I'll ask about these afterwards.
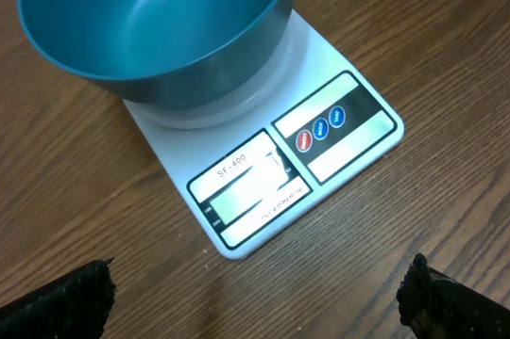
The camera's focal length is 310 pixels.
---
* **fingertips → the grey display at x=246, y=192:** 4.4 inches
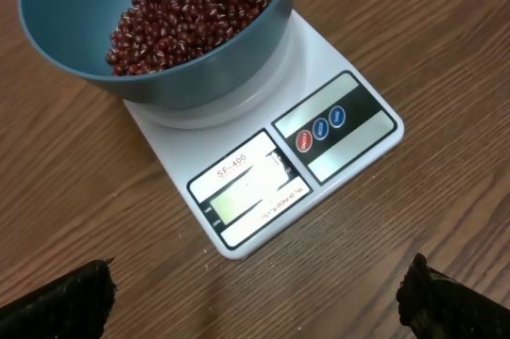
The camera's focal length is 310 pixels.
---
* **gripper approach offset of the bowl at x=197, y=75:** 3.3 inches
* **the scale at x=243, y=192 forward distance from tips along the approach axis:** 4.2 inches
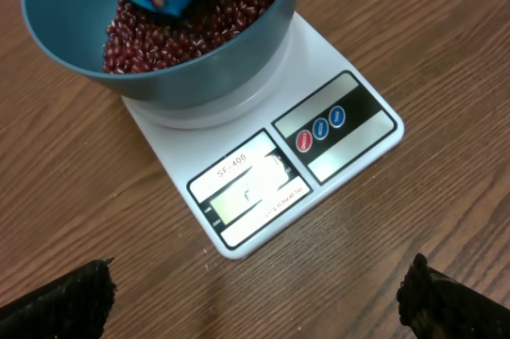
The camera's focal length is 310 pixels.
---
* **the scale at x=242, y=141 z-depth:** 8.4 inches
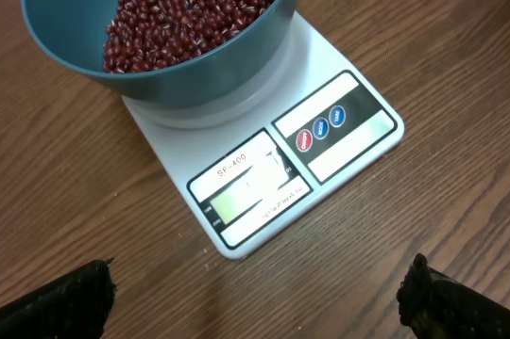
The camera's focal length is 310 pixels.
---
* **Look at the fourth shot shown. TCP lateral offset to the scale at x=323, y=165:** Right: 1.6 inches
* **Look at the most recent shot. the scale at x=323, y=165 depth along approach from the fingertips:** 4.5 inches
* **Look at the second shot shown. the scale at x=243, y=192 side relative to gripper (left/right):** Left
